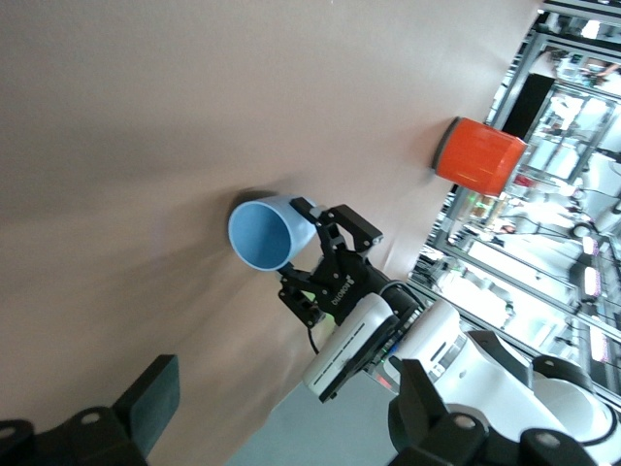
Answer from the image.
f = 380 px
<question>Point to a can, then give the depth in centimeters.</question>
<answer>[478, 156], 102cm</answer>
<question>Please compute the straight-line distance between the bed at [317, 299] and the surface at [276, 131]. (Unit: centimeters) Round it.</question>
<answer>not visible</answer>
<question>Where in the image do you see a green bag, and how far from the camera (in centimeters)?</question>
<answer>can't see any green bag</answer>
